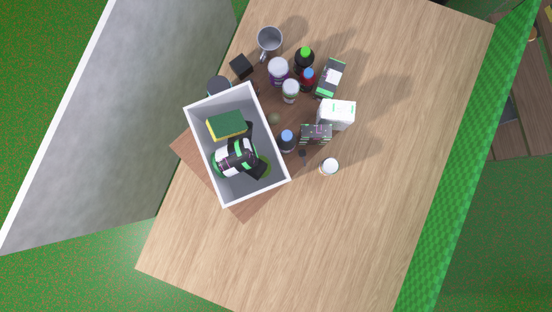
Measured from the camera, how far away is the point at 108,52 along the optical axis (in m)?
0.95

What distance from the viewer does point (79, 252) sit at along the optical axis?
186.8cm

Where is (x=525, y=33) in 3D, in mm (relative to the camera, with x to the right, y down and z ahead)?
(725, -357, 942)

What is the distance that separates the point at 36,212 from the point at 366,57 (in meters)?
1.13

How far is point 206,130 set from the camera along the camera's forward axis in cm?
108.5

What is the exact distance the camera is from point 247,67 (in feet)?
3.52

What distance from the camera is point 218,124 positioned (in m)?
0.89

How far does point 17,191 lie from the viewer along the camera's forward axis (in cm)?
190.6

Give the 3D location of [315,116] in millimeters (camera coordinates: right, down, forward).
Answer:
(135, -135, 1111)

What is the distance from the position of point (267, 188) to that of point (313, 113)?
0.37 metres

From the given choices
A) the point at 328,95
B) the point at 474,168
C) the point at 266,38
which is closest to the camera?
the point at 474,168

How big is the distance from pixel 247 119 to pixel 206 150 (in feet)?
0.75

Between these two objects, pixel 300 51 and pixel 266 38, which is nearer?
pixel 300 51

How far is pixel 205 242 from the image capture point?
108.0cm

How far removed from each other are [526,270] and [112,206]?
217.7 cm

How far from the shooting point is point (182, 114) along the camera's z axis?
5.554 feet

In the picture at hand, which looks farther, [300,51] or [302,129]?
[300,51]
